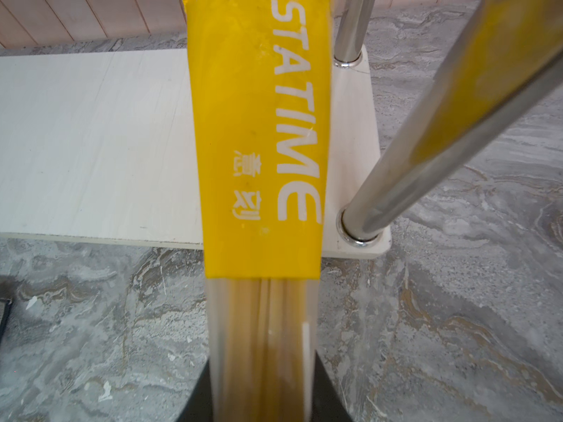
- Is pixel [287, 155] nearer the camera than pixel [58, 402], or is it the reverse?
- pixel [287, 155]
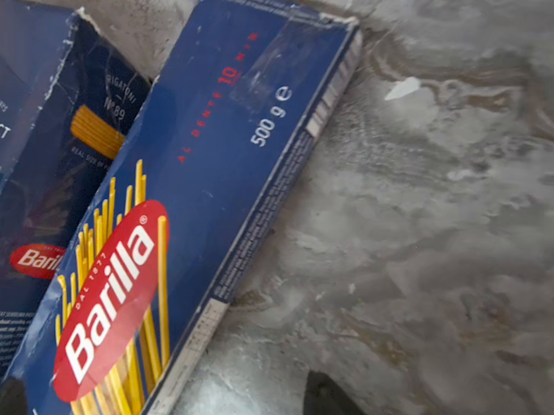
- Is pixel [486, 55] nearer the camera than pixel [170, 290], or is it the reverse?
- pixel [170, 290]
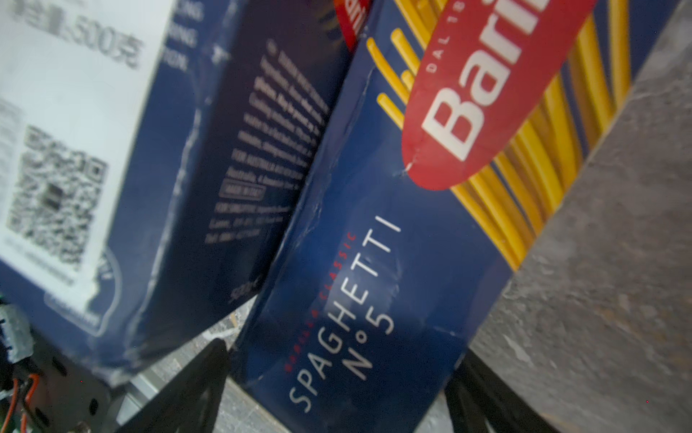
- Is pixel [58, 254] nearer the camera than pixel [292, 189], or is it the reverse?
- pixel [58, 254]
